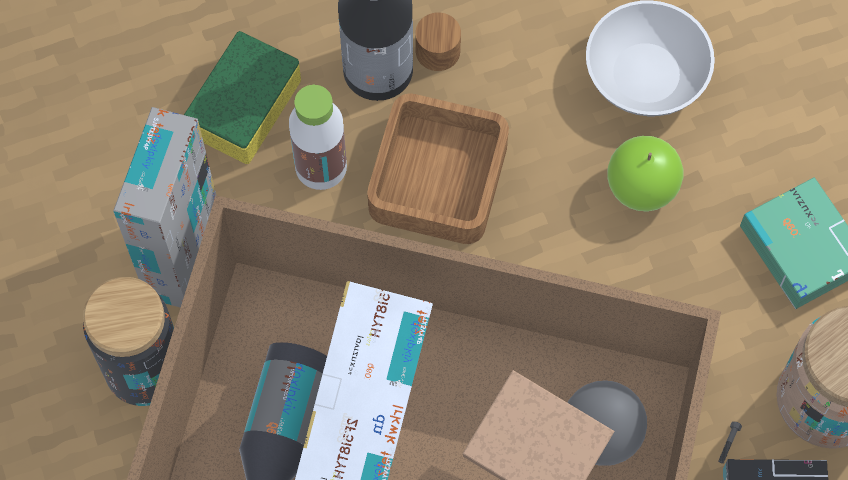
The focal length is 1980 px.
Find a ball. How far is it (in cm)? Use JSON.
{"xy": [614, 415], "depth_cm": 152.7}
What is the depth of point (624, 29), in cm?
171.5
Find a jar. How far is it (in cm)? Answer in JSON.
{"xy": [128, 336], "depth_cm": 148.2}
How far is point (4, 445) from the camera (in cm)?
158.9
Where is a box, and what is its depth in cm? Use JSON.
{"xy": [166, 202], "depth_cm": 146.6}
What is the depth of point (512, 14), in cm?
173.7
